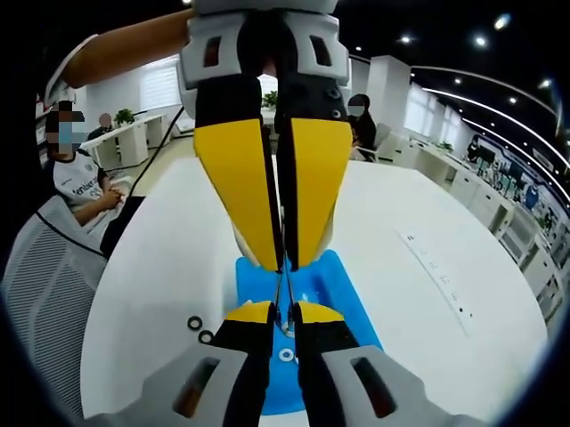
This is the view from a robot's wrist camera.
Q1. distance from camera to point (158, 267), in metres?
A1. 0.228 metres

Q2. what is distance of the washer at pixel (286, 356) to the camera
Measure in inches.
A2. 6.2 inches

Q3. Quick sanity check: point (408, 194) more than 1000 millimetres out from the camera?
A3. No

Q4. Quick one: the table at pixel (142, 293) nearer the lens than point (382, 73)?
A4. Yes

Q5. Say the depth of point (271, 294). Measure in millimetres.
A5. 224 millimetres

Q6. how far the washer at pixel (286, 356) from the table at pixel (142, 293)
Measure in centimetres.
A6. 20.3 centimetres

